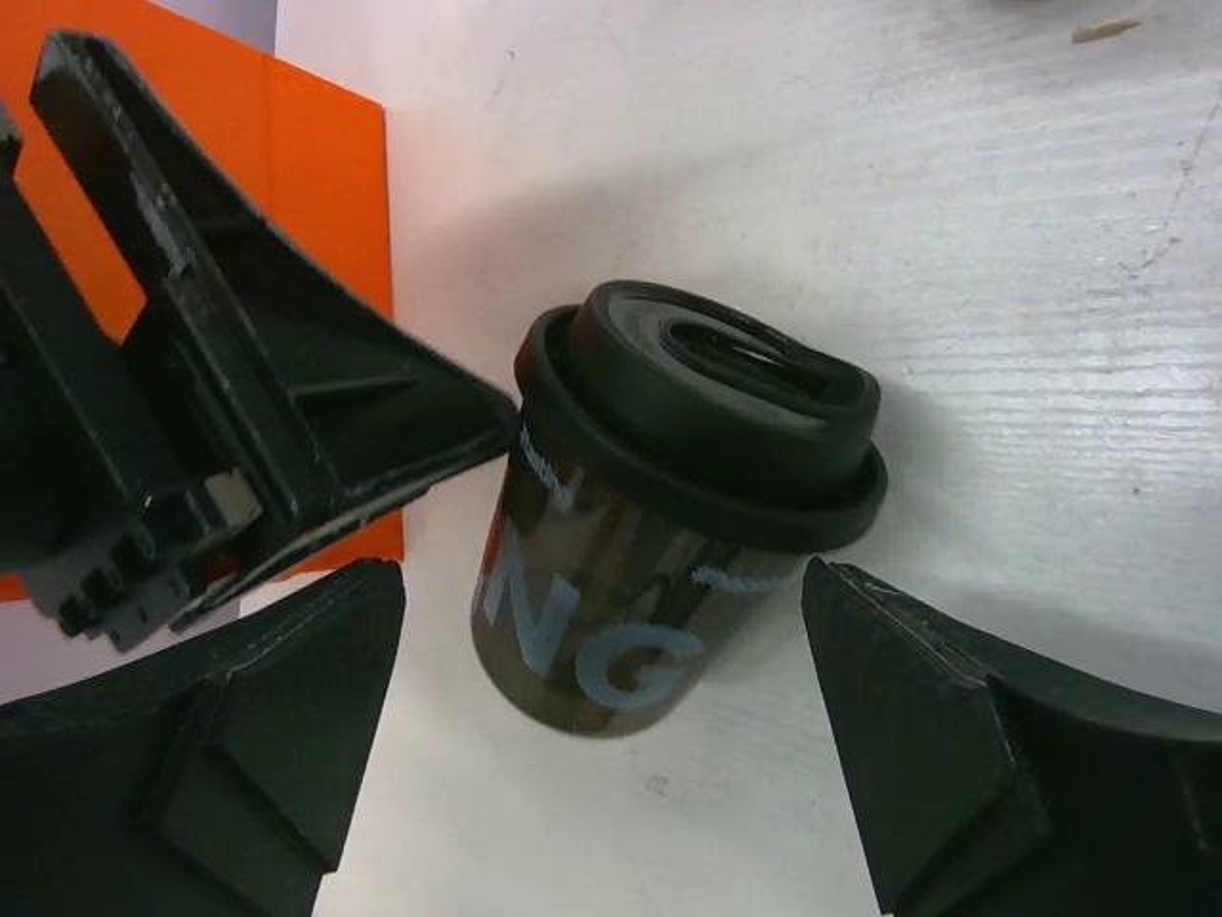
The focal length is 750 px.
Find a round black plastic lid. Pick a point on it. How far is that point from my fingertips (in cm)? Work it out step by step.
Where the fingertips would meet: at (592, 551), depth: about 14.9 cm
Round black plastic lid: at (732, 428), depth: about 13.7 cm
Forward = object depth - fingertip depth = 13.7 - 14.9 = -1.2 cm
Right of the fingertips: about 2.6 cm
Down from the fingertips: about -2.4 cm
Distance = sqrt(forward^2 + right^2 + down^2) = sqrt((-1.2)^2 + 2.6^2 + (-2.4)^2) = 3.7 cm
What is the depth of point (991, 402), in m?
0.179
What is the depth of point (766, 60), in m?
0.222
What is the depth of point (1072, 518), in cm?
16.7
